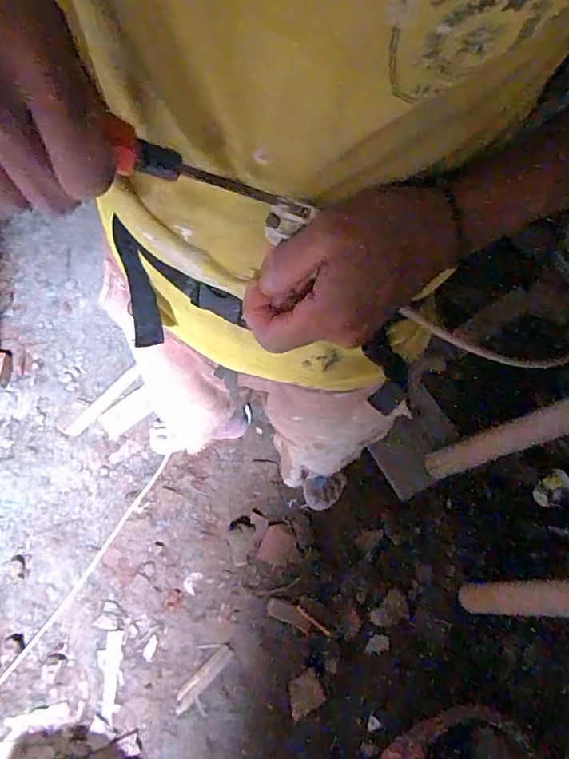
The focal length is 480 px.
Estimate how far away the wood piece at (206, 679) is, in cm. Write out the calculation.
Endpoints: (229, 646), (175, 713)
Actual size ≈ 18.0 cm
Size in the image = √((229 - 175)² + (713 - 646)²) = 86 px
Distance from the camera = focal length · actual size / size in the image = 480 · 18.0 / 86 = 100.5 cm
